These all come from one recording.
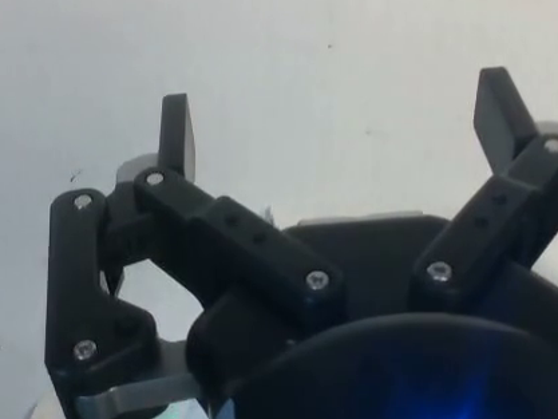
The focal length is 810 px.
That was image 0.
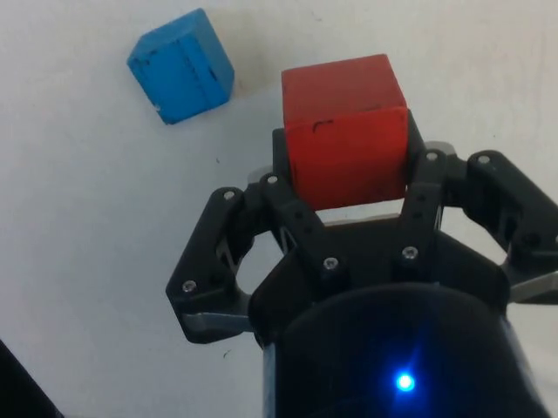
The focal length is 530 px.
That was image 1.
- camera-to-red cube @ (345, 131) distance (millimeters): 188
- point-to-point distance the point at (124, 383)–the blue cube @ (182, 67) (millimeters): 423
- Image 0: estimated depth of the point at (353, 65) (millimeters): 590
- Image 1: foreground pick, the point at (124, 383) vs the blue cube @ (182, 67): blue cube @ (182, 67)
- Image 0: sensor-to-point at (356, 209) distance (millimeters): 680
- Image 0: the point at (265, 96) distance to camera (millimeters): 598
